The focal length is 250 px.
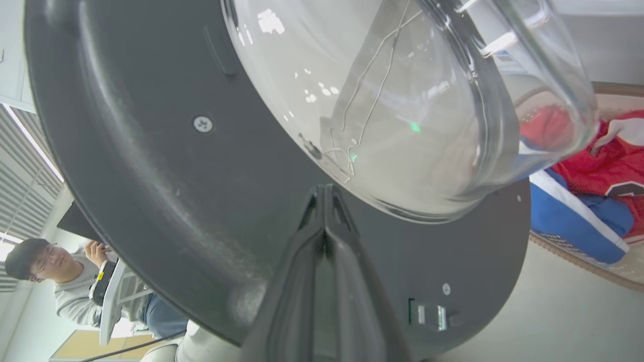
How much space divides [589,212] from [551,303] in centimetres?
19.2

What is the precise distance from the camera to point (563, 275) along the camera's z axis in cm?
42.9

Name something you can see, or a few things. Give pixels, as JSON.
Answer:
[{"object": "clear glass bowl", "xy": [403, 101]}, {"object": "seated person", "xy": [60, 282]}]

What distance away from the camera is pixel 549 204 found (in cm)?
37.1

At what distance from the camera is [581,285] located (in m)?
0.40

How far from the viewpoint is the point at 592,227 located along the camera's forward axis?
0.35 metres

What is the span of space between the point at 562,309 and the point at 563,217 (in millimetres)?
193

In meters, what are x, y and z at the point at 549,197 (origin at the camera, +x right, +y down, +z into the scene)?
(0.359, 0.028, 0.373)

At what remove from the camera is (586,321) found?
0.39 metres

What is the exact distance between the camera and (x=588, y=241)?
351mm

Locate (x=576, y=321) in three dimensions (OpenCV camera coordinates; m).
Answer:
(0.444, 0.244, 0.398)

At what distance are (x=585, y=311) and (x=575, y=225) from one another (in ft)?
0.56

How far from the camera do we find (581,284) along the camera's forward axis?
0.41 m

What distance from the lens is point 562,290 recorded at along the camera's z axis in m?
0.42
